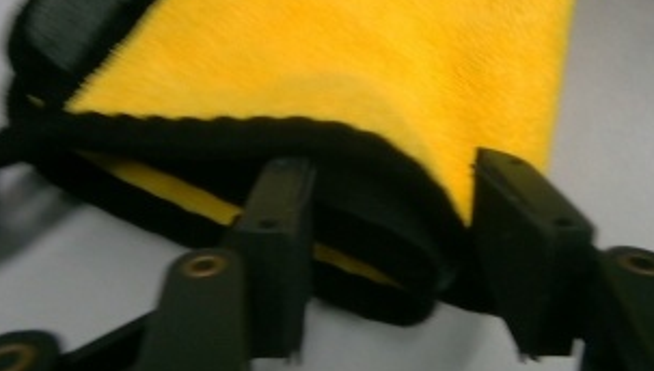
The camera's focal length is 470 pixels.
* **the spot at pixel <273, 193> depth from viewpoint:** 0.082 meters
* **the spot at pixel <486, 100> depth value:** 0.119 meters
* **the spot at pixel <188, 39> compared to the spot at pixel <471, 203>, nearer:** The spot at pixel <471, 203>
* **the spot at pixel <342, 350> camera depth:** 0.129 meters
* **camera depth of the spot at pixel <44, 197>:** 0.132 meters
